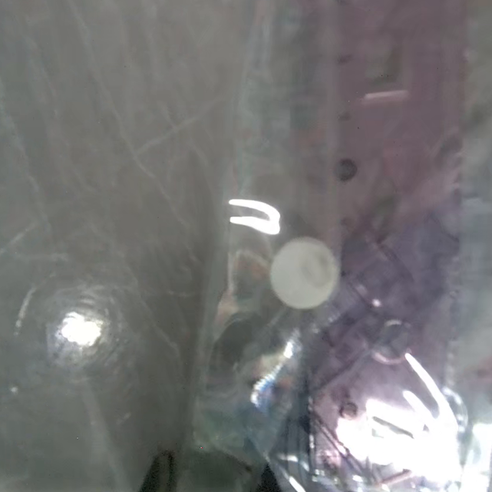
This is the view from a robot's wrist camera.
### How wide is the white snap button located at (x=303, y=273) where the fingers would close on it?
1.5 cm

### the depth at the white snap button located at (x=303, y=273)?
8.4 cm

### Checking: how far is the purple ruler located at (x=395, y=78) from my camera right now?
7.6 cm

